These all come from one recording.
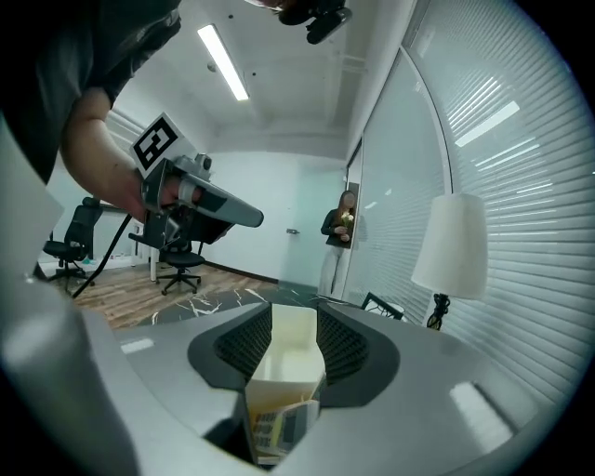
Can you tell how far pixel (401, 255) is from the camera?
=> 24.2 inches
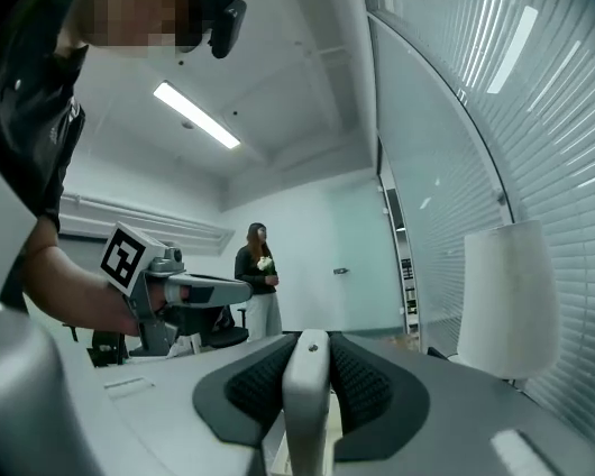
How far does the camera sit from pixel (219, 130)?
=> 72.6 inches
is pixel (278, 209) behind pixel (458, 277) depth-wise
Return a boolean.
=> true
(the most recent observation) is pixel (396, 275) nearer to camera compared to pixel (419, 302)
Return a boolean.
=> false
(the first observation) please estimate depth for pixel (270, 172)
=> 96.7 inches
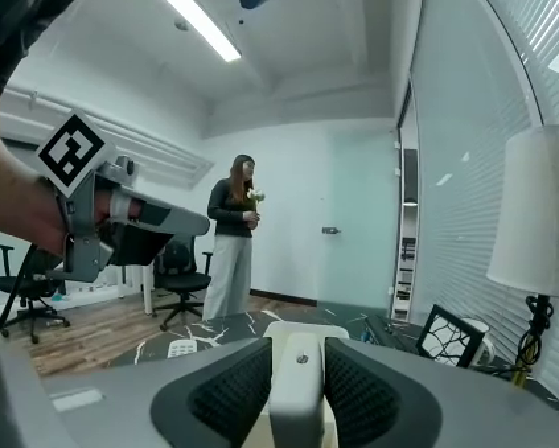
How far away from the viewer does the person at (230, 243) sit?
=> 65.0 inches
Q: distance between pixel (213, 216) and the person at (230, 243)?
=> 10.5 inches
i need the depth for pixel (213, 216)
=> 62.5 inches
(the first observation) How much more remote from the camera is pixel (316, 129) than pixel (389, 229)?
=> 59.6 inches
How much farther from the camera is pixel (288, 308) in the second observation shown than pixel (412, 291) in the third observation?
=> 55.8 inches
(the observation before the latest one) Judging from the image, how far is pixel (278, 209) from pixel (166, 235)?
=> 76.6 inches
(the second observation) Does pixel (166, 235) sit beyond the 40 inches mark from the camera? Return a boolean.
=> true
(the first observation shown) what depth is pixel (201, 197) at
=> 5.3 inches
